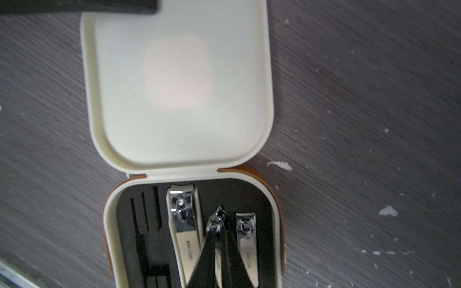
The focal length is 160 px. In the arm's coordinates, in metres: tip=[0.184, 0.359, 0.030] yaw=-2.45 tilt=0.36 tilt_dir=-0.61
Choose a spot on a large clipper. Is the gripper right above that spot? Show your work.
Large clipper: at (184, 219)
Where the gripper would land: (226, 236)
Gap right in the picture ~ -0.023 m
Gap up in the picture ~ 0.011 m
Picture right, in the arm's axes = (cos(yaw), sin(yaw)) = (cos(-2.45), sin(-2.45)) = (-0.770, -0.638)
Picture up, in the arm's axes = (-sin(yaw), cos(yaw)) = (0.638, -0.770)
Move = gap right * picture right + gap up * picture up = -0.023 * (-0.770, -0.638) + 0.011 * (0.638, -0.770) = (0.025, 0.006) m
Goal = tip + move = (0.184, 0.359) + (0.025, 0.006) = (0.209, 0.365) m
Distance to move = sqrt(0.025**2 + 0.006**2) = 0.026 m
Lined up (within 0.02 m)? 0.026 >= 0.02, so no
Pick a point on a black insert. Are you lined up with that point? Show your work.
Black insert: at (139, 237)
Where the gripper would land: (226, 236)
Gap right in the picture ~ -0.054 m
Gap up in the picture ~ -0.004 m
Picture right, in the arm's axes = (cos(yaw), sin(yaw)) = (cos(-2.45), sin(-2.45)) = (-0.770, -0.638)
Picture up, in the arm's axes = (-sin(yaw), cos(yaw)) = (0.638, -0.770)
Move = gap right * picture right + gap up * picture up = -0.054 * (-0.770, -0.638) + (-0.004) * (0.638, -0.770) = (0.039, 0.038) m
Goal = tip + move = (0.184, 0.359) + (0.039, 0.038) = (0.223, 0.397) m
Distance to move = sqrt(0.039**2 + 0.038**2) = 0.054 m
Lined up (within 0.02 m)? 0.054 >= 0.02, so no
